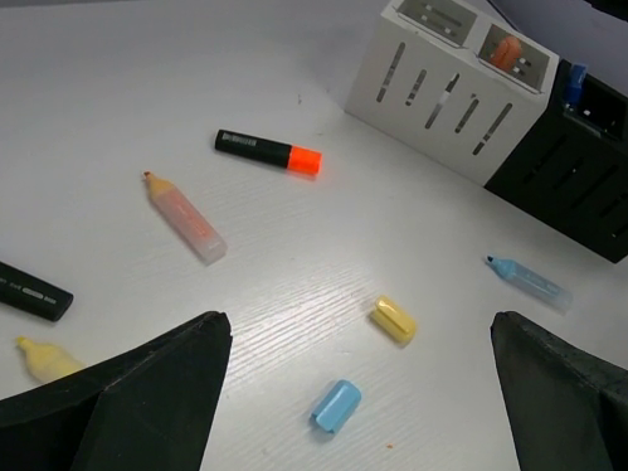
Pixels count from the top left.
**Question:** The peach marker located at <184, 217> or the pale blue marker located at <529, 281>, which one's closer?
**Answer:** The peach marker.

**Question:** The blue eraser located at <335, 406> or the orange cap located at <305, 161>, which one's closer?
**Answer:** The blue eraser.

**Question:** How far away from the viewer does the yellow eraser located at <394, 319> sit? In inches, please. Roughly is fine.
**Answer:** 17 inches.

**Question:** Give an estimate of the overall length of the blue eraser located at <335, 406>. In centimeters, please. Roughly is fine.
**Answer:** 4 centimeters.

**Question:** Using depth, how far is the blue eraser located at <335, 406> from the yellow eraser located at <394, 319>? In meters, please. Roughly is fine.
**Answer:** 0.09 meters.

